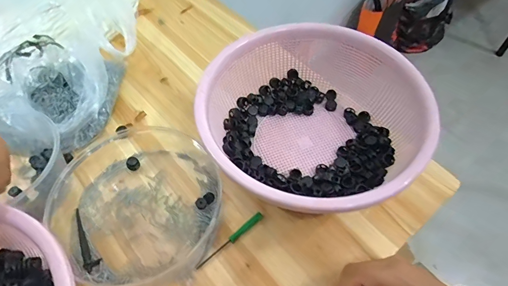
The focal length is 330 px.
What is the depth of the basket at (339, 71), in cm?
44.1
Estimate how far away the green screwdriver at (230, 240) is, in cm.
40.0
